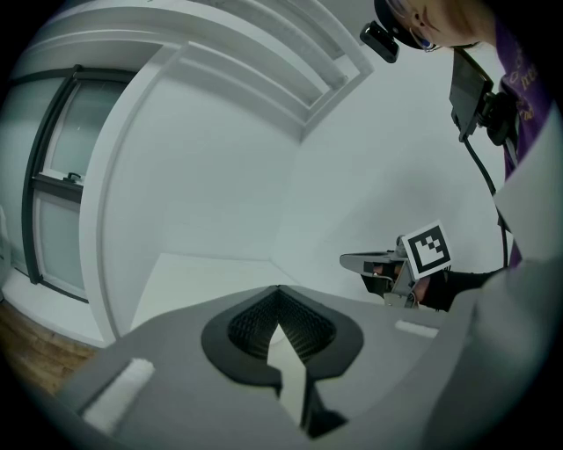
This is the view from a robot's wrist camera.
From the camera, how far is point (235, 264)? I need it in metres. Reply in plain English. Answer: About 0.635 metres.
Which is farther out, point (375, 274) or point (217, 272)? Reply in plain English. Answer: Looks like point (217, 272).
In this picture, how far from the camera is point (237, 154)? I need it in metres. Reply in plain English. Answer: Point (237, 154) sits about 0.622 metres away.
